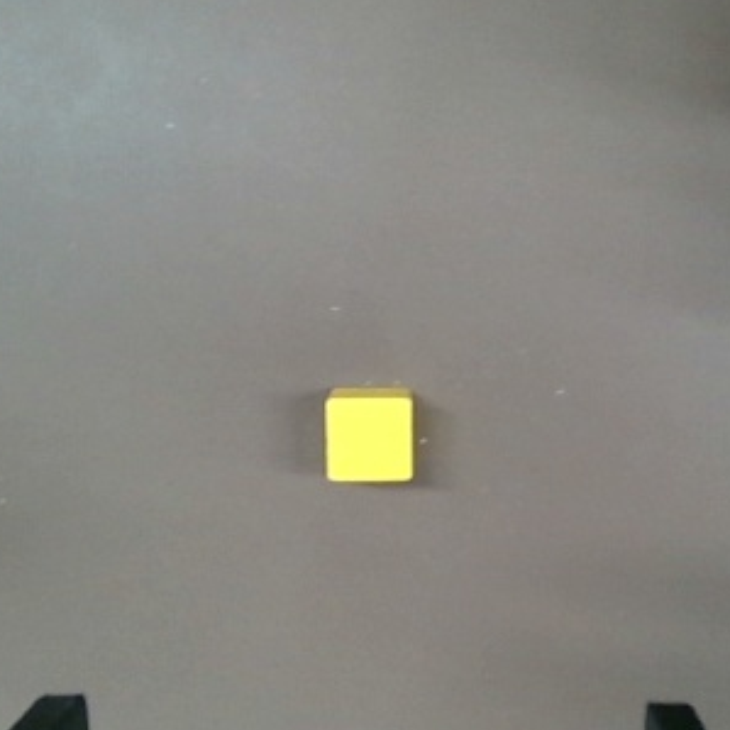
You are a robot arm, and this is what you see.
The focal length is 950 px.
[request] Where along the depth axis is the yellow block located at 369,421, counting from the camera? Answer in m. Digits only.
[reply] 0.553
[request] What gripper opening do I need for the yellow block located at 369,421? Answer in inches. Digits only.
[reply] 2.0
